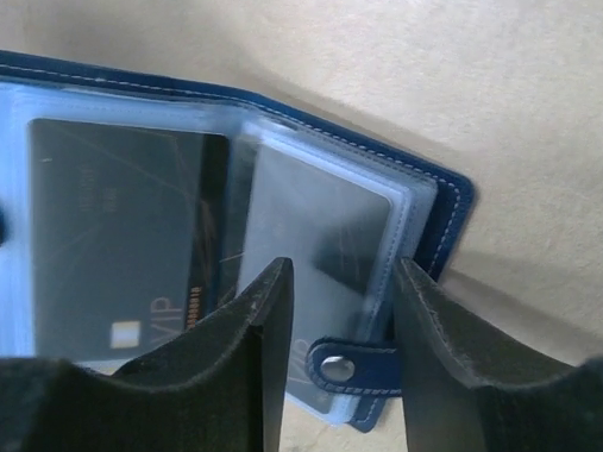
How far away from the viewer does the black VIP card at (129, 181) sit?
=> 0.151m
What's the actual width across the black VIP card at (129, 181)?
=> 0.055m
